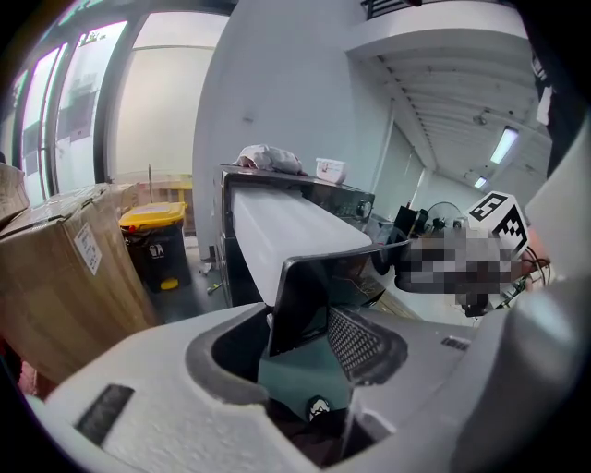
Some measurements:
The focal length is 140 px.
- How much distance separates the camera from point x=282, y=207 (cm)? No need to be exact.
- 22 centimetres
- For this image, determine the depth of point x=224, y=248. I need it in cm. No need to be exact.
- 30 centimetres
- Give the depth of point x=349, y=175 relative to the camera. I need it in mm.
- 1637 millimetres
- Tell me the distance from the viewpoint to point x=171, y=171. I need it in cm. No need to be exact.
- 95 centimetres
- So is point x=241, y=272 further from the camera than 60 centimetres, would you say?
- no
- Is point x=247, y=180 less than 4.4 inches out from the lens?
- no
